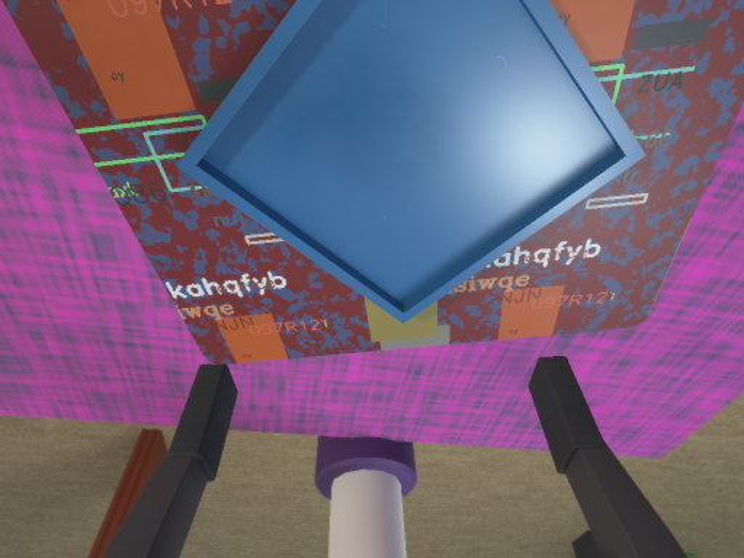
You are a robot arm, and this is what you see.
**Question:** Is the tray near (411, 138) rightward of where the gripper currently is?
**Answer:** Yes

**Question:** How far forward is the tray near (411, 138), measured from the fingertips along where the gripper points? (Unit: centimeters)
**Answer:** 9.4 cm forward.

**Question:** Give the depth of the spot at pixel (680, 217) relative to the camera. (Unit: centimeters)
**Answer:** I'd estimate 22.3 cm.

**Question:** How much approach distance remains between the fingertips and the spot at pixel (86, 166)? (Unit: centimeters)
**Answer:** Approx. 9.6 cm.

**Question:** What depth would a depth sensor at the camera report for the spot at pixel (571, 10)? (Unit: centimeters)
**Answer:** The depth is 16.1 cm.

